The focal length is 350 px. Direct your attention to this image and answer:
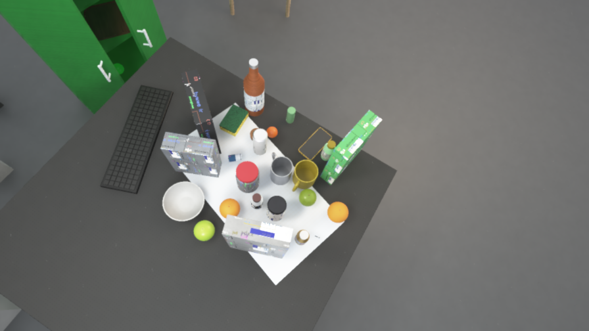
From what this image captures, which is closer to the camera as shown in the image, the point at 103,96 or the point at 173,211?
the point at 173,211

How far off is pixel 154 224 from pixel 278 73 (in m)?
1.38

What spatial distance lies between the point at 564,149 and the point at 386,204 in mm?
1309

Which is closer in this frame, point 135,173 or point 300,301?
point 300,301

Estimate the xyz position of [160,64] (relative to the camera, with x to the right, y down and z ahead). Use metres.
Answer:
(-0.561, -0.424, 1.446)

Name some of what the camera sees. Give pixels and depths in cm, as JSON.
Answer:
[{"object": "jar", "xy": [247, 176], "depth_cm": 117.3}, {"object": "bottle", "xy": [256, 201], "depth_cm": 118.5}, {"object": "box", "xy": [350, 146], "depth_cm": 109.1}]

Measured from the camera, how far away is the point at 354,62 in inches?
92.92

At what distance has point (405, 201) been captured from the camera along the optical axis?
6.709ft

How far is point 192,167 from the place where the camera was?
122.1 cm

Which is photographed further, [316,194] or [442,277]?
[442,277]

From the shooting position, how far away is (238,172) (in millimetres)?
1175

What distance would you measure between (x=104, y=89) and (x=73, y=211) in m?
0.65

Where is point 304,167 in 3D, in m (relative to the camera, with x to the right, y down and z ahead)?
(0.037, 0.006, 1.329)

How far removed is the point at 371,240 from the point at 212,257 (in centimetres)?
103.8

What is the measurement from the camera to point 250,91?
1235mm

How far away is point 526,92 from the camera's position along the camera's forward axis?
2.41m

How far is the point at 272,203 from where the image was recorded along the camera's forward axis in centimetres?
115.9

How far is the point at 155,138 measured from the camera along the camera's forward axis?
131.5 centimetres
